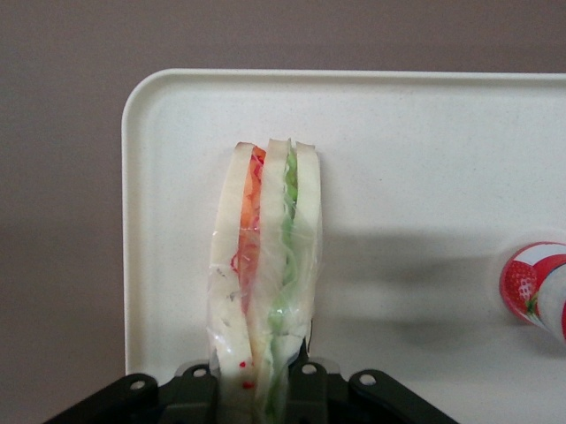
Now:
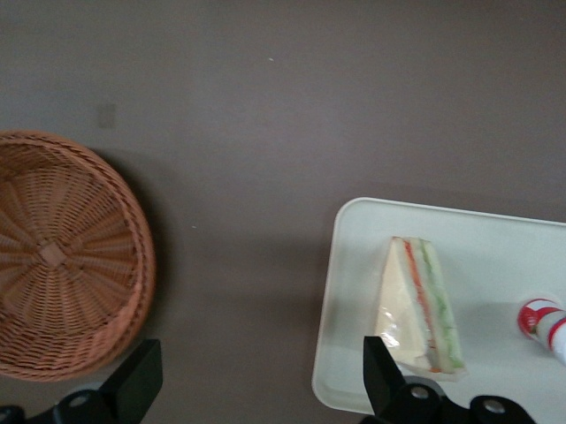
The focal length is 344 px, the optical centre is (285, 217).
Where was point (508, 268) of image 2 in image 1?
[473, 185]
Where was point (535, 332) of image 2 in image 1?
[534, 309]
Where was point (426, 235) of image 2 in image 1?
[305, 135]
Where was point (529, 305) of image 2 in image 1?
[519, 256]
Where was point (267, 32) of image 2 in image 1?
out of view
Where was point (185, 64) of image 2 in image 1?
out of view
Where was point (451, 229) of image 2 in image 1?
[352, 117]
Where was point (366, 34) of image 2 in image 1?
out of view
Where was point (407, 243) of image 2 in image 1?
[260, 152]
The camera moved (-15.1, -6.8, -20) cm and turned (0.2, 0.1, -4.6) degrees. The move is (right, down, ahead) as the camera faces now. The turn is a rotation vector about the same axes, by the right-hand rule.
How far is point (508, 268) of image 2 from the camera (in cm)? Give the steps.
Same point in image 1: (473, 185)
Lens distortion: small
With the camera's turn undone = (473, 185) rotated by (-0.2, -0.1, 4.6) degrees = (474, 201)
Disparity in y = 201 - 268 = -67 px
Pixels from centre = 201 - 217 = -16 px
Depth = (focal length * move down - pixels from centre * move ahead) / disparity = (344 * (-6.8) - (-16) * (-20)) / (-67) = (-2339.2 - 320) / (-67) = -2659.2 / (-67) = 39.7 cm
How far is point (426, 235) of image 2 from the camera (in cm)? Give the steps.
Same point in image 1: (305, 135)
Lens distortion: small
With the camera's turn undone = (305, 135) rotated by (-0.2, -0.1, 4.6) degrees = (311, 138)
Disparity in x = 311 - 426 = -115 px
Pixels from centre = 311 - 285 = 26 px
Depth = (focal length * move right - pixels from centre * move ahead) / disparity = (344 * (-15.1) - 26 * (-20)) / (-115) = (-5194.4 - (-520)) / (-115) = -4674.4 / (-115) = 40.6 cm
